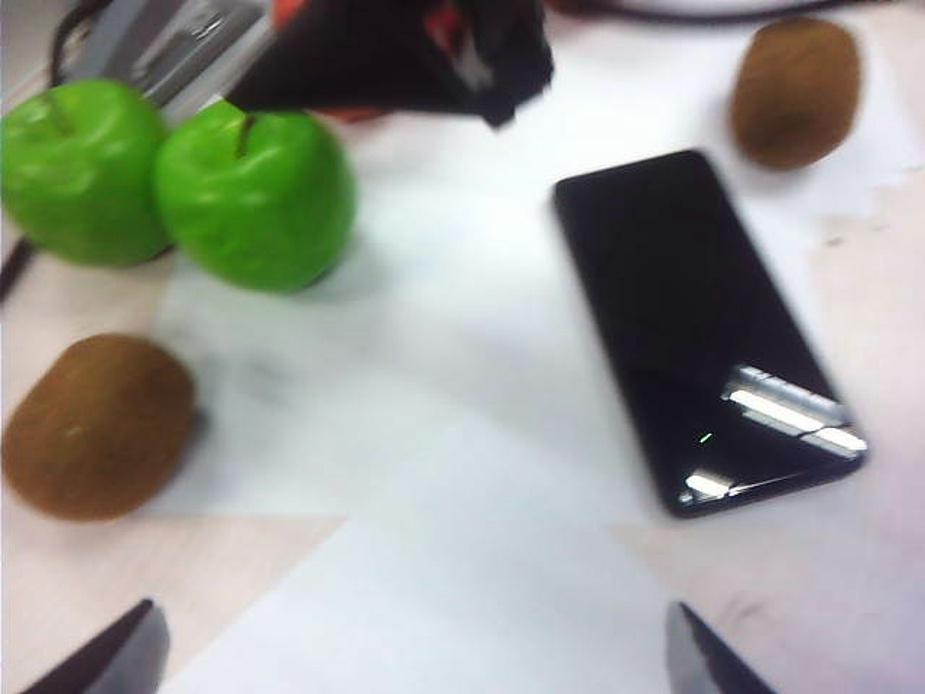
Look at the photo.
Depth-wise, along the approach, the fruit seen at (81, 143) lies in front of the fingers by 20.6 cm.
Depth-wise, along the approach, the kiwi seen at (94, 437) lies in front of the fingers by 11.8 cm.
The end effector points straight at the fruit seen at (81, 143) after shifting 15.1 cm to the left and 2.3 cm up.
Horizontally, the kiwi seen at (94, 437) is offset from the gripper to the left.
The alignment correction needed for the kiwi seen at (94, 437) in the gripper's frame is 12.3 cm to the left and 5.8 cm down.
